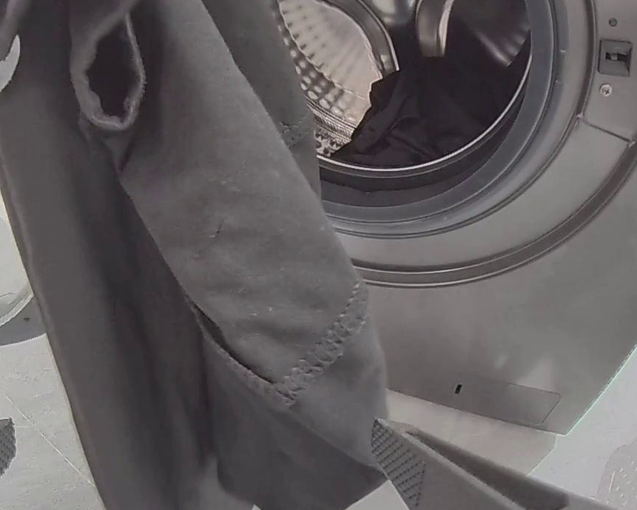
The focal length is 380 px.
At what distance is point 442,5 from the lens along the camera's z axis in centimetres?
45.5

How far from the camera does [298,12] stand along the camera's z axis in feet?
1.731

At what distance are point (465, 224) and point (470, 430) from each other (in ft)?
1.094

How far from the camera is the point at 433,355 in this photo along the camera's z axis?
0.470 meters

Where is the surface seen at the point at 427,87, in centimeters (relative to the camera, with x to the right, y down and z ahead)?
(13.9, -19.3, 44.9)

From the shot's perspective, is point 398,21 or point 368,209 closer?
point 368,209

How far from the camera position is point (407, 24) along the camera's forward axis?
1.586ft

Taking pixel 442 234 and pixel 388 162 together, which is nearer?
pixel 442 234

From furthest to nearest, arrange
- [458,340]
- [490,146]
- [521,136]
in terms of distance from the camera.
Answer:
[458,340] > [490,146] > [521,136]

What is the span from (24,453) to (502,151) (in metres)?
0.799

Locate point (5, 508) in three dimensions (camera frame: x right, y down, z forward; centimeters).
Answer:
(-47.1, 44.6, 42.5)

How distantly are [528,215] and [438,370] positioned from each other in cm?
24.5

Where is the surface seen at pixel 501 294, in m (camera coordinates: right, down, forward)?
(0.173, 0.037, 0.368)

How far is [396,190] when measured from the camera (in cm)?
40.3

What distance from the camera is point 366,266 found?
41.8 cm

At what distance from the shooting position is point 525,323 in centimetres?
38.0

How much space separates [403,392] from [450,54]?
0.460m

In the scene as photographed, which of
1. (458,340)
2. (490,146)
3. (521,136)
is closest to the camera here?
(521,136)

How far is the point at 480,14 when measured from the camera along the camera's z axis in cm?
45.6

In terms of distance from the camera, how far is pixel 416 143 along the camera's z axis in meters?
0.444

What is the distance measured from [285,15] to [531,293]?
49.9cm

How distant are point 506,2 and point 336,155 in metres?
0.298

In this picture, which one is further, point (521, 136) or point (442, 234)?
point (442, 234)
